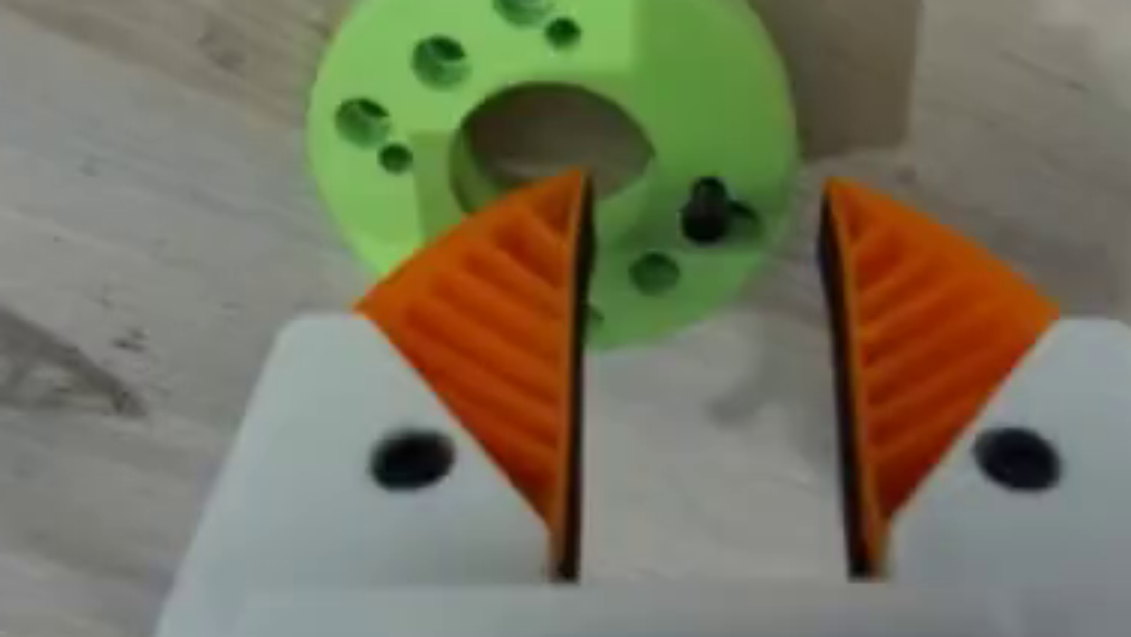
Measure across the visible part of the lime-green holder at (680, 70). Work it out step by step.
True span ≈ 8.5 cm
Edges: (330, 37), (790, 188)
Span in the image = √((790 - 330)² + (188 - 37)²) = 484 px
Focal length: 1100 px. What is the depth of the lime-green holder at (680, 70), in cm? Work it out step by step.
Depth = focal length · true span / span in the image = 1100 · 8.5 / 484 = 19.3 cm
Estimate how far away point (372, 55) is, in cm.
18.6
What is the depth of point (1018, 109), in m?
0.213
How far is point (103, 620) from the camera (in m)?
0.301
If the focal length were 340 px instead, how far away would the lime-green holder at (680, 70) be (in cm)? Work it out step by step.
Depth = focal length · true span / span in the image = 340 · 8.5 / 484 = 6.0 cm
